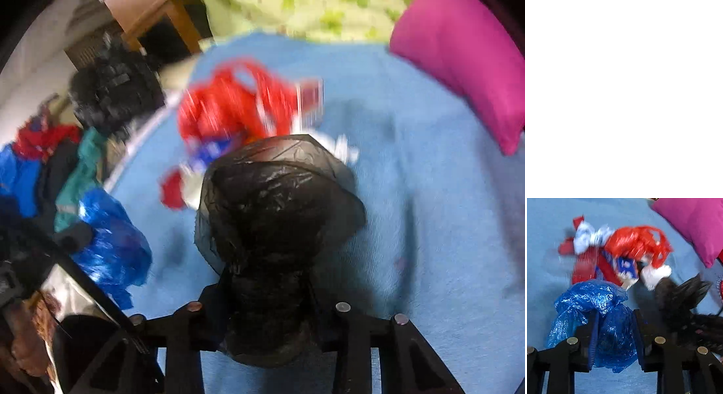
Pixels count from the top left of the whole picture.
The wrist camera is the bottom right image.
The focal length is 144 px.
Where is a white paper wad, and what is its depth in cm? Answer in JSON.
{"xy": [655, 274], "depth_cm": 24.7}
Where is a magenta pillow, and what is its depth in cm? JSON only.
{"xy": [705, 217], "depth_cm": 36.8}
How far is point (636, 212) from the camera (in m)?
0.469
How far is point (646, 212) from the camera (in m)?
0.492
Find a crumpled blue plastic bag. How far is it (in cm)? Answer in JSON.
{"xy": [612, 324], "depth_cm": 10.9}
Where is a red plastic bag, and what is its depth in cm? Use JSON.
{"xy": [637, 243], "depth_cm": 21.6}
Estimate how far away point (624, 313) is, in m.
0.121
